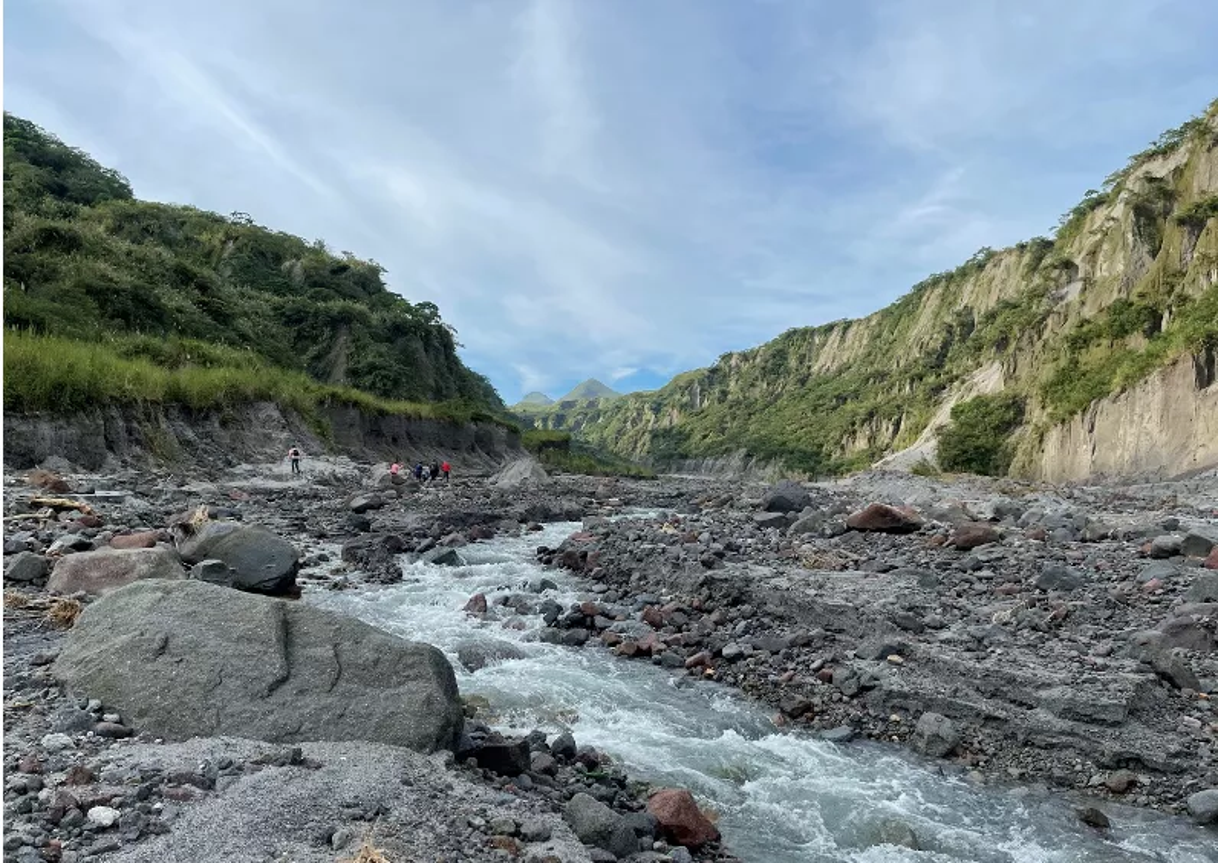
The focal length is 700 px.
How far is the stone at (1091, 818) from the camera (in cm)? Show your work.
Edge pixels: (1075, 811), (1110, 823)
True size ≈ 32.1 cm
Apparent size = √((1110 - 1075)² + (823 - 811)²) = 37 px
Distance from the camera = focal length · true size / apparent size = 700 · 32.1 / 37 = 607.3 cm
